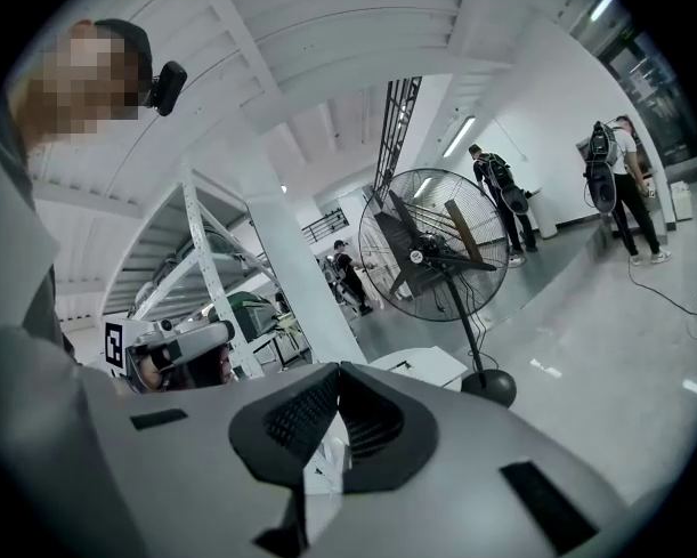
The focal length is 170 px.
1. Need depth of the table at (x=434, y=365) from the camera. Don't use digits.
Five hundred thirty-three millimetres.
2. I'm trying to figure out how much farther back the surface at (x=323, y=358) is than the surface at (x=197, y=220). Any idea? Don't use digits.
Four hundred twenty-eight millimetres.
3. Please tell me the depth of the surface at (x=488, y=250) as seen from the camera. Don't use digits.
Five hundred seventy-seven millimetres.
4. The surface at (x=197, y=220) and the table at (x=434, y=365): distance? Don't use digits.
One thousand seventeen millimetres.
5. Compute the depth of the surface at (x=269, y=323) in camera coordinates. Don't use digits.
Seven hundred ninety-nine millimetres.
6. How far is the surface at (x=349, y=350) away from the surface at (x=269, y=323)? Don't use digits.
Four hundred eighty-five millimetres.
